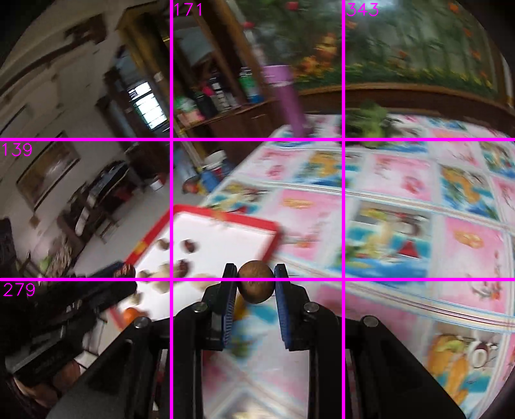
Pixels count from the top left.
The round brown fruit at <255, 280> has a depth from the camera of 10.4 centimetres.
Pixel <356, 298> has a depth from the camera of 17.6 centimetres.
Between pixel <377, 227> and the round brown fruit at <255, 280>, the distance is 20.0 centimetres.
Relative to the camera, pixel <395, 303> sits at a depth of 15.0 centimetres.
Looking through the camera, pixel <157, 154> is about 316.1 centimetres away.
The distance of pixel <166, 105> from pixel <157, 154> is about 162.4 centimetres.
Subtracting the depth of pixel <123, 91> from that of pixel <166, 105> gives -57.7 centimetres.
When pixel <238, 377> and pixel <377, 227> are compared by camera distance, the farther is pixel <377, 227>.
